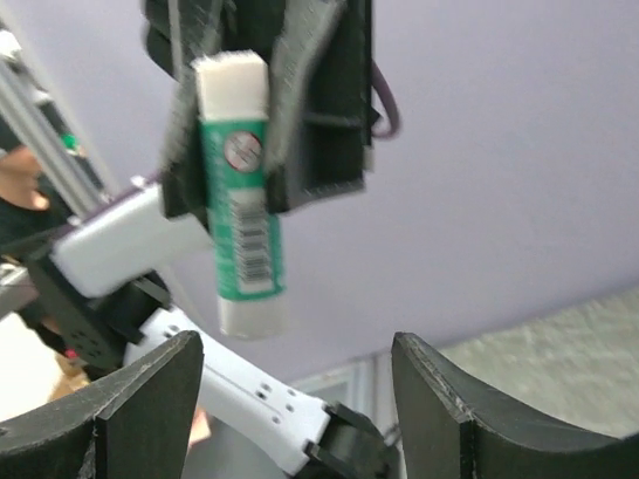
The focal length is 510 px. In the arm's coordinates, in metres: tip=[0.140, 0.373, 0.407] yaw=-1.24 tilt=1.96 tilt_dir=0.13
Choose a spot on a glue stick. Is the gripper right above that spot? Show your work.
Glue stick: pixel (231, 73)
Where the gripper would land: (298, 342)
Gap right in the image ≈ 0.017 m, ignoring height (the point only appears left of the landing spot because of the viewpoint)
Gap up in the image ≈ 0.005 m
Image right, in the arm's axes = (cos(yaw), sin(yaw)) = (cos(-1.24), sin(-1.24)) = (0.325, -0.946)
Image up, in the arm's axes = (-sin(yaw), cos(yaw)) = (0.946, 0.325)
Move = gap right · image right + gap up · image up = 0.017 · (0.325, -0.946) + 0.005 · (0.946, 0.325) = (0.010, -0.014) m
Goal = tip + move = (0.140, 0.373) + (0.010, -0.014) = (0.150, 0.359) m
Length of the move = √(0.010² + (-0.014)²) = 0.017 m
Lined up (within 0.02 m)? 0.017 < 0.02, so yes
